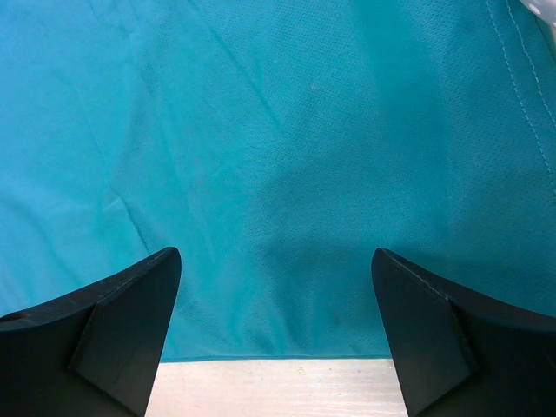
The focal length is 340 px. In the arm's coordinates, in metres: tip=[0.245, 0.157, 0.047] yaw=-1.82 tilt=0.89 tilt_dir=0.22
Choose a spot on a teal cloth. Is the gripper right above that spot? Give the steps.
Teal cloth: at (276, 139)
Spot straight below the gripper: (311, 234)
Error right in the image ≈ -0.022 m
Error up in the image ≈ 0.052 m
Image right, in the arm's axes = (cos(yaw), sin(yaw)) = (cos(-1.82), sin(-1.82)) = (-0.247, -0.969)
Image up, in the arm's axes = (-sin(yaw), cos(yaw)) = (0.969, -0.247)
Move = error right × image right + error up × image up = -0.022 × (-0.247, -0.969) + 0.052 × (0.969, -0.247) = (0.056, 0.008) m
Goal = tip + move = (0.245, 0.157) + (0.056, 0.008) = (0.301, 0.165) m
Length of the move = √(0.056² + 0.008²) = 0.057 m
Lined up (within 0.02 m)? 0.057 ≥ 0.02, so no
